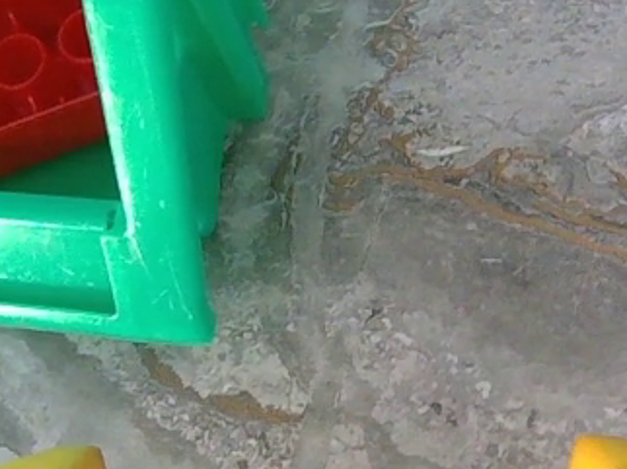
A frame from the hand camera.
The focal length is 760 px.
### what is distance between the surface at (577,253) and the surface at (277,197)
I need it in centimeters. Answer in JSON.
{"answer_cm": 6.5}

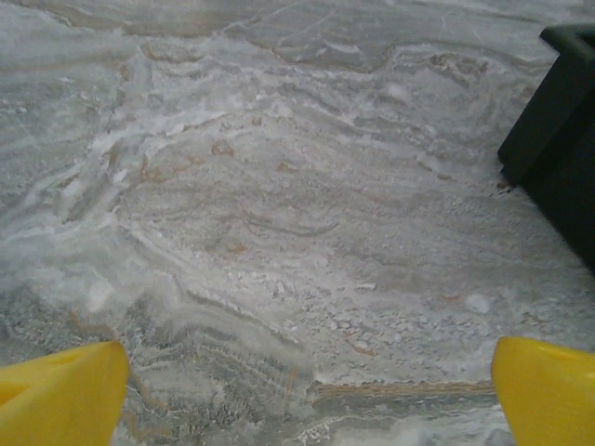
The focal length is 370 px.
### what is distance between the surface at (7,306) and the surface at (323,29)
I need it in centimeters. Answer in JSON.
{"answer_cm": 30.8}

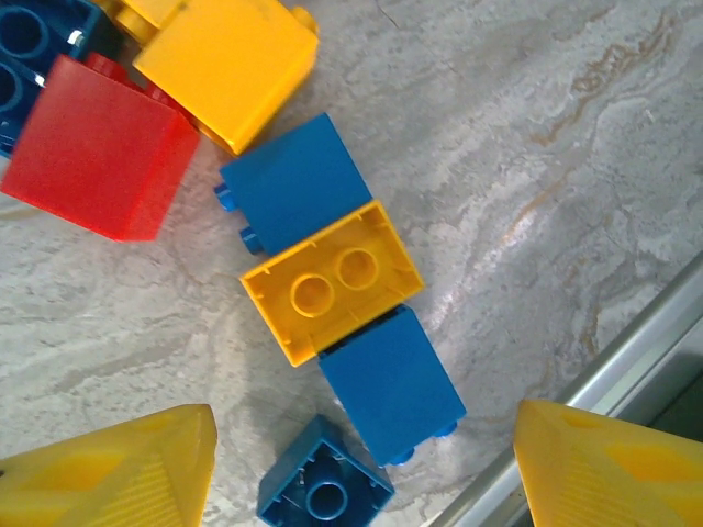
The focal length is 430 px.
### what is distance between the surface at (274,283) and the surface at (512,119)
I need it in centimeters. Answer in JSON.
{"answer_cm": 10.7}

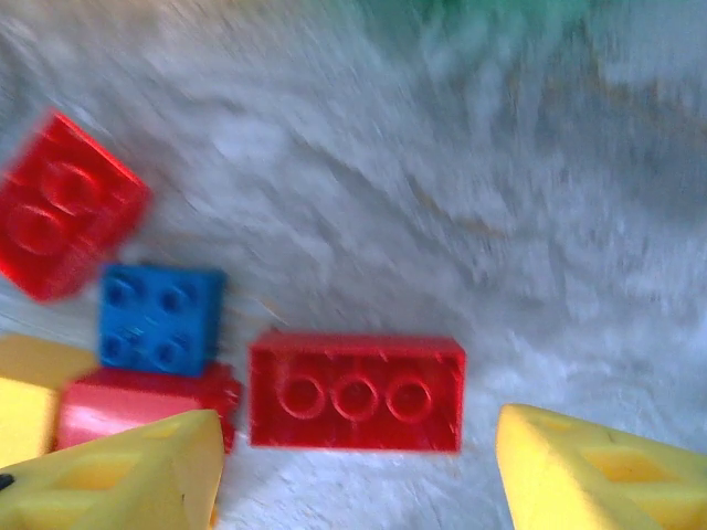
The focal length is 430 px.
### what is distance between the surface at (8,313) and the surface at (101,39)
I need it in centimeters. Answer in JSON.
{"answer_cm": 9.9}

